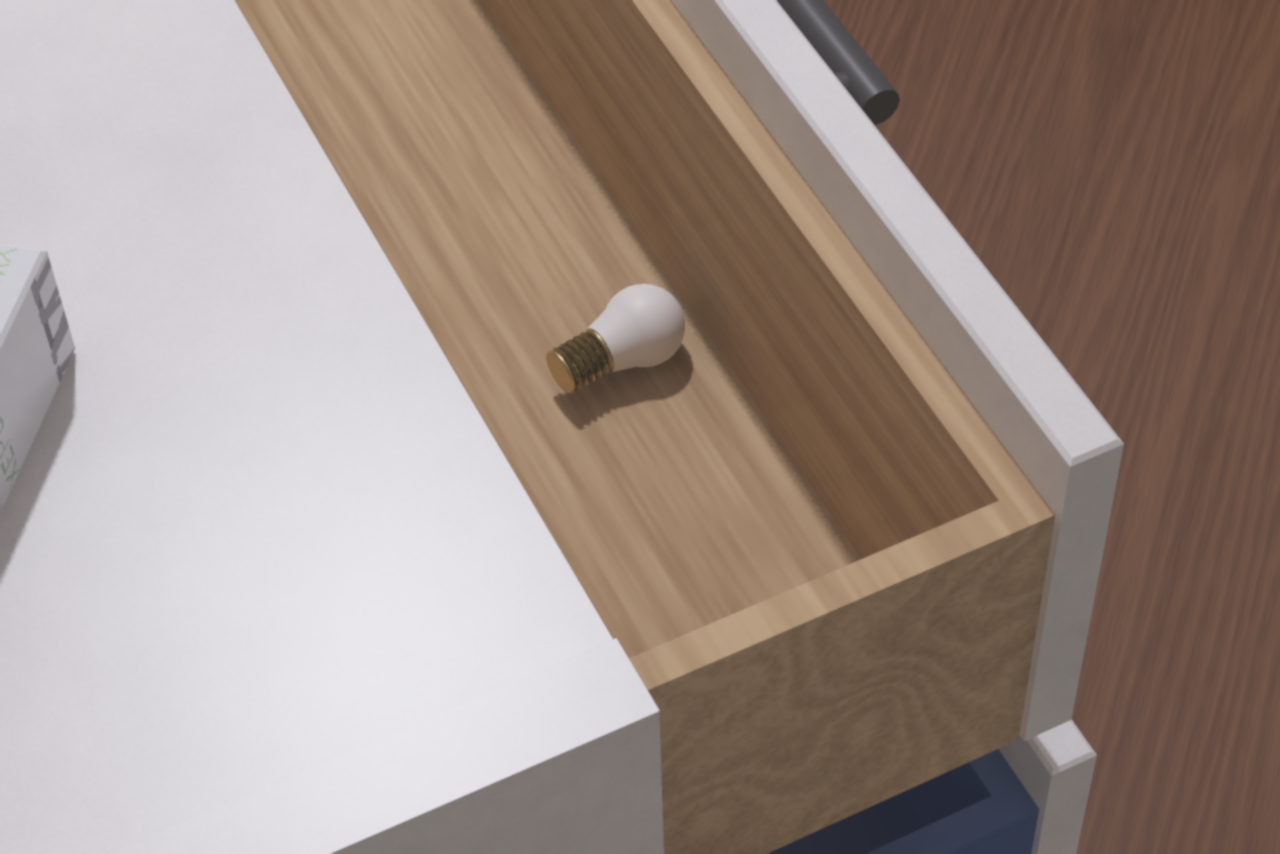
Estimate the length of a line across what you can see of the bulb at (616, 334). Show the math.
Actual size ~ 3.5 cm
Opposite edges: (546, 358), (682, 312)
Apparent size = sqrt((682 - 546)**2 + (358 - 312)**2) = 144 px
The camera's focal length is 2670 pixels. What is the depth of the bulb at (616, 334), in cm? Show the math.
Distance = focal length * actual size / apparent size = 2670 * 3.5 / 144 = 64.9 cm
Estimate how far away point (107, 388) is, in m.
0.499
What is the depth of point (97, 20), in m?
0.562
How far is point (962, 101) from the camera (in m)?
1.409
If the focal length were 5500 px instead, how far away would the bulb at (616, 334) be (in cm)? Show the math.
Distance = focal length * actual size / apparent size = 5500 * 3.5 / 144 = 133.7 cm
